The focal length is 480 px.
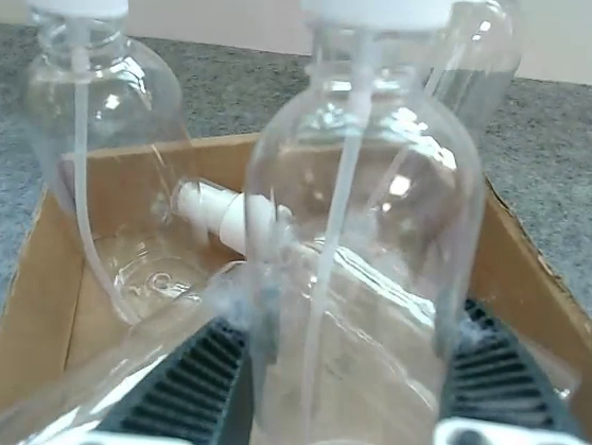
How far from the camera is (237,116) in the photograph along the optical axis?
0.851 ft

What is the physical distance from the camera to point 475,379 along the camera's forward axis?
0.087 m

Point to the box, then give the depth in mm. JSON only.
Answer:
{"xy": [38, 295], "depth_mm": 145}

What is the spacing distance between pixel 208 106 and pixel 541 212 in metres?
0.175

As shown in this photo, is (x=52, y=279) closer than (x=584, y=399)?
No

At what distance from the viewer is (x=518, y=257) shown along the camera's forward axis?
148 millimetres

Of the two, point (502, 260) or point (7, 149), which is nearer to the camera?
point (502, 260)

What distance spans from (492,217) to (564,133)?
12.3 centimetres

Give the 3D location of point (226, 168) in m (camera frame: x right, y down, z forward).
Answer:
(-0.026, -0.020, 0.181)

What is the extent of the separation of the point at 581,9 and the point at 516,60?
0.042 m

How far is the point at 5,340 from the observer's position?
0.405 ft

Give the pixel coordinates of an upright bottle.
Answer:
(367, 221)

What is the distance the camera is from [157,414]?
84 mm

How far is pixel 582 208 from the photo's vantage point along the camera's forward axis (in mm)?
208

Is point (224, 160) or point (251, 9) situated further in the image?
point (251, 9)

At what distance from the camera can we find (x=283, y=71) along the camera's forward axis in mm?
293

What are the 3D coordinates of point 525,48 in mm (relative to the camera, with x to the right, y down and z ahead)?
(141, -107, 297)

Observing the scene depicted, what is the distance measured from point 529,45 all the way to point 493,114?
0.073 m

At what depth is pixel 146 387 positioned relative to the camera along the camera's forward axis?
89 millimetres
